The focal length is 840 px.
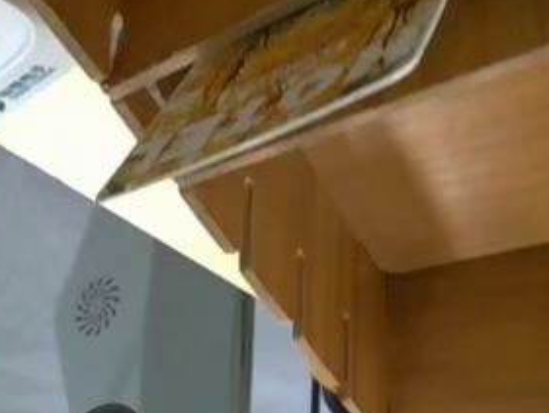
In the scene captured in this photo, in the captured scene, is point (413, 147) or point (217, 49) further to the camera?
point (413, 147)

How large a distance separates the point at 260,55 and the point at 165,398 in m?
1.113

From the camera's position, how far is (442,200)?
23.6 cm

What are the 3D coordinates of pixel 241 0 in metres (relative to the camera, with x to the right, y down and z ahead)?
(-0.007, -0.038, 0.159)

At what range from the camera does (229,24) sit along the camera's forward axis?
0.518ft

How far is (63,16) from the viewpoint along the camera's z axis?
0.167 meters

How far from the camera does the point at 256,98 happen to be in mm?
128

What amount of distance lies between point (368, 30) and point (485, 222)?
0.410 ft

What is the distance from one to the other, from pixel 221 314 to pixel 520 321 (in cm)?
116.1

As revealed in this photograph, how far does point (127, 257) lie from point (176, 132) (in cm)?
117.2

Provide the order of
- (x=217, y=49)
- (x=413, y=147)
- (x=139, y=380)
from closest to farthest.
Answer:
(x=217, y=49) < (x=413, y=147) < (x=139, y=380)

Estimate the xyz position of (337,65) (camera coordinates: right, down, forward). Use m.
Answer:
(0.008, -0.019, 0.119)

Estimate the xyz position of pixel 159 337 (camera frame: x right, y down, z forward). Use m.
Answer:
(-0.173, 0.195, 1.233)

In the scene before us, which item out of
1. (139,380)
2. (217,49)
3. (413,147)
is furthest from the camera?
(139,380)

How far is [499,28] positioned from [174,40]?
0.197 ft

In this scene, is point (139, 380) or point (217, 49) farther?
point (139, 380)

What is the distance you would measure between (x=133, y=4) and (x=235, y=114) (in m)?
0.066

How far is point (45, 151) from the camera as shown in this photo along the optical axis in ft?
1.186

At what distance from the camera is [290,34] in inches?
5.78

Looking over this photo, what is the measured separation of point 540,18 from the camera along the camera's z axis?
146mm

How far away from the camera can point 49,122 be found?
1.112 ft

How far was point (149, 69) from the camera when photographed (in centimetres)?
16.8
